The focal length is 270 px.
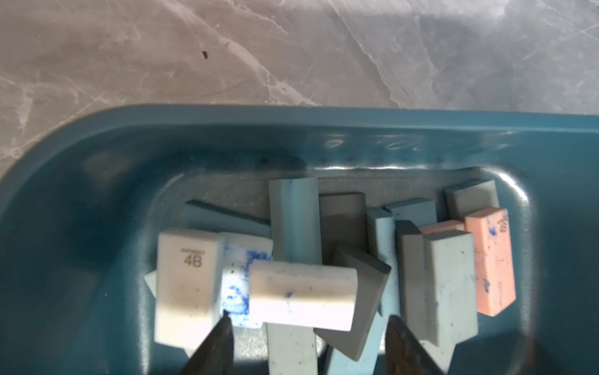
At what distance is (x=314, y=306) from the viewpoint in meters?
0.115

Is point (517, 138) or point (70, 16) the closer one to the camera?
point (517, 138)

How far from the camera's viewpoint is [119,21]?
13.5cm

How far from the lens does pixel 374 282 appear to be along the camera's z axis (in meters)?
0.120

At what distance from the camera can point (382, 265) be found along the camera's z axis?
4.77 inches

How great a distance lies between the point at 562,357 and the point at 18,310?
0.238 metres

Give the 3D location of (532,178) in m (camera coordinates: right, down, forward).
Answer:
(0.126, -0.004, 0.142)

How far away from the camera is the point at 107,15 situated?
0.441ft

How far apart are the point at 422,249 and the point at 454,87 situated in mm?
92

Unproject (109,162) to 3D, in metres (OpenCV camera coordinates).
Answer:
(-0.065, -0.008, 0.097)

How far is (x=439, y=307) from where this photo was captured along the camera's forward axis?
11.9 centimetres

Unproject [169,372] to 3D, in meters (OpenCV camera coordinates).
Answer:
(-0.065, 0.087, 0.146)

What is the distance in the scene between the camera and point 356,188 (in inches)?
5.69

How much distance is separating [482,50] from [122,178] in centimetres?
19.2

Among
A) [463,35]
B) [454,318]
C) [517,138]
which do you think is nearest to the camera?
[517,138]

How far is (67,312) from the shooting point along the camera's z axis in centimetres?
10.5

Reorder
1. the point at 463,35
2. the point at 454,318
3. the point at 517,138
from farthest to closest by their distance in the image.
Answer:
the point at 463,35 → the point at 454,318 → the point at 517,138

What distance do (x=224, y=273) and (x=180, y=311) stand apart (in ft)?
0.068

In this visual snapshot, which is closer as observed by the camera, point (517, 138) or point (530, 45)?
point (517, 138)

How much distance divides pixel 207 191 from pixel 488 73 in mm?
167

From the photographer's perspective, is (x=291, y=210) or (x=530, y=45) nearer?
(x=291, y=210)

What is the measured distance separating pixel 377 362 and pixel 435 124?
13.1 centimetres

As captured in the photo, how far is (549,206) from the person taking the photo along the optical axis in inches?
5.65
